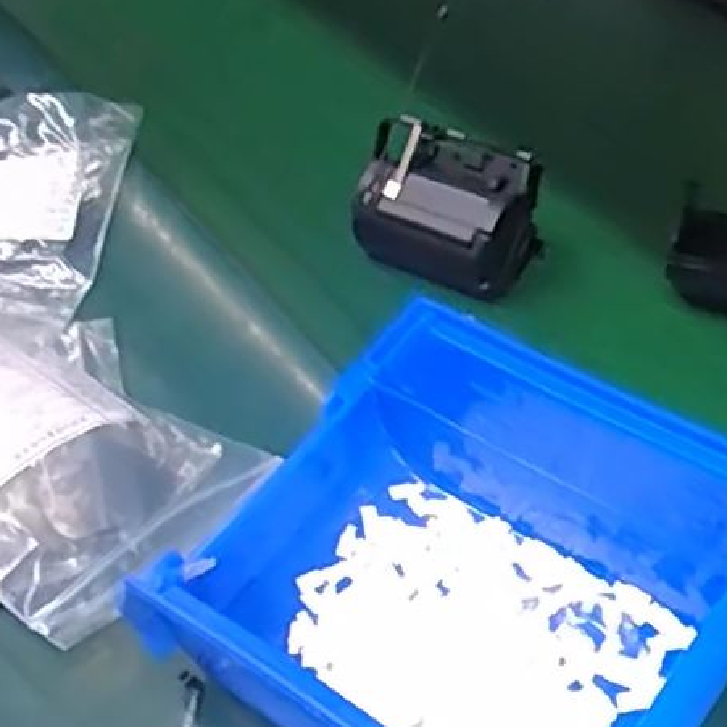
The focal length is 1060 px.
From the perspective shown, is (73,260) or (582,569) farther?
(73,260)

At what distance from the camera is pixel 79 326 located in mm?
405

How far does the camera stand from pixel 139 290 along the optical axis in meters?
0.418

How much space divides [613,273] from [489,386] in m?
0.159

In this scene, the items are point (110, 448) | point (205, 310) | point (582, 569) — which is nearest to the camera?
point (582, 569)

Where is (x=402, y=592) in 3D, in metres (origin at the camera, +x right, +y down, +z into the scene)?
(0.011, 0.066, 0.302)

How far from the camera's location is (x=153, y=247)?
1.424ft

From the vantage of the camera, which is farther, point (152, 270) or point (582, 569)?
point (152, 270)

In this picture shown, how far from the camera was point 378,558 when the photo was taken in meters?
0.311

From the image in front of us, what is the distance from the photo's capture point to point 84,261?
43.7cm

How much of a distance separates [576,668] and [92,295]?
245 mm

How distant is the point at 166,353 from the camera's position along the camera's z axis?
1.288ft

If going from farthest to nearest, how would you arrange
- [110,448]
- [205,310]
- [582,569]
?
1. [205,310]
2. [110,448]
3. [582,569]

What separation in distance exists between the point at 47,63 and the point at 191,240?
0.675 ft

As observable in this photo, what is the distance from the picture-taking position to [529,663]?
0.280 meters

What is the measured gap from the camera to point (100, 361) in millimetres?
397

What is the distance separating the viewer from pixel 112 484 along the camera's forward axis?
35.5 centimetres

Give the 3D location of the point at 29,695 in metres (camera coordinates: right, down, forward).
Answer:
(-0.097, 0.097, 0.311)

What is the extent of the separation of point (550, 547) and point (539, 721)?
5.4 cm

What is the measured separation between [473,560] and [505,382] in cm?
5.7

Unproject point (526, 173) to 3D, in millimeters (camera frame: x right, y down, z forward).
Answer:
(61, -71, 398)

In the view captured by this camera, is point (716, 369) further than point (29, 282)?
No

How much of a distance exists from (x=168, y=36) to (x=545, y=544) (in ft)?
1.603
